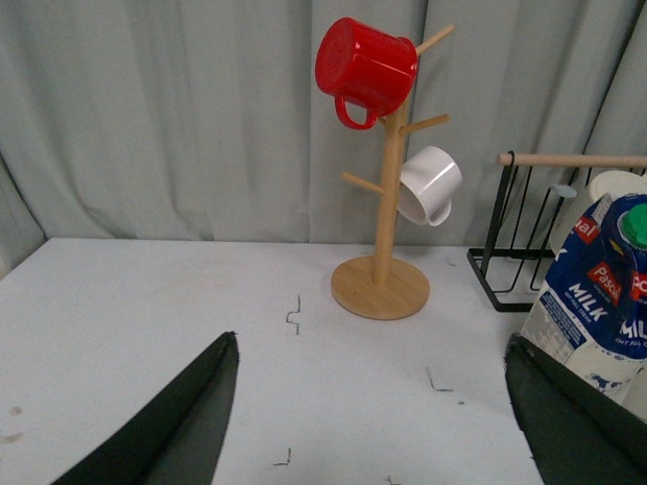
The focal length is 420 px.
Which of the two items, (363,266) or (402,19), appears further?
(363,266)

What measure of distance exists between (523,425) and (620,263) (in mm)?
277

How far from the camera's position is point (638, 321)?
0.287 meters

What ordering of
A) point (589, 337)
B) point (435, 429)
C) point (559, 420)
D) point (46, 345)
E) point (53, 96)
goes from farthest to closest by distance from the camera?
point (53, 96) → point (46, 345) → point (435, 429) → point (589, 337) → point (559, 420)

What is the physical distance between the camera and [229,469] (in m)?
0.332

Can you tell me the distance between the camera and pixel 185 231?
0.624 metres

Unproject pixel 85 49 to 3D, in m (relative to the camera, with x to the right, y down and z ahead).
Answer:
(-0.267, -0.217, 0.468)

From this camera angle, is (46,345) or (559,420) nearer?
(559,420)

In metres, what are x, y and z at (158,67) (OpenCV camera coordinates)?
(-0.192, -0.203, 0.484)

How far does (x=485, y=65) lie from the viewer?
47.0 centimetres

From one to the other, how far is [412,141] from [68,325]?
464 millimetres

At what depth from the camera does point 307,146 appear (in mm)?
534

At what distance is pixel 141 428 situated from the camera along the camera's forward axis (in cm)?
6.8

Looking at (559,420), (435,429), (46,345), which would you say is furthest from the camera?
(46,345)

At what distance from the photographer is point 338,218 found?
0.600 meters

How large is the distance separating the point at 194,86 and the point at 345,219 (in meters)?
0.262

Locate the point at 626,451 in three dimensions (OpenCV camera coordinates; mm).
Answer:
(48, 33, 64)

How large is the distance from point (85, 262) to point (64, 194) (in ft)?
0.323

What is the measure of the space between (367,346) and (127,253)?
1.240ft

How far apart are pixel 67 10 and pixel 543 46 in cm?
52.9

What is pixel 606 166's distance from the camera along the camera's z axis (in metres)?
0.476

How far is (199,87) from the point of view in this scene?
19.07 inches

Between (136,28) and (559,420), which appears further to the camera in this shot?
(136,28)
